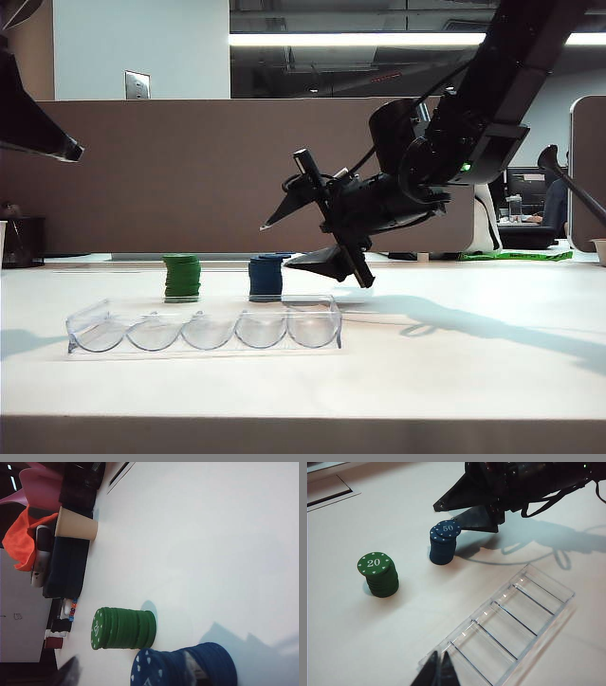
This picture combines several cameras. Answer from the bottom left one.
Is the camera more than 94 cm away from the surface at x=8, y=561? (yes/no) Yes.
The orange cloth at x=23, y=546: more than 30 cm from the lens or not? (yes/no) Yes.
Is the paper cup at x=77, y=526 less than 100 cm out from the lens? (yes/no) Yes.
What margin of depth does the surface at x=79, y=628 have over the surface at x=275, y=472 (centimetres)? Reply in plain English. Compared with the surface at x=275, y=472, the surface at x=79, y=628 is farther from the lens by 41.1 cm.
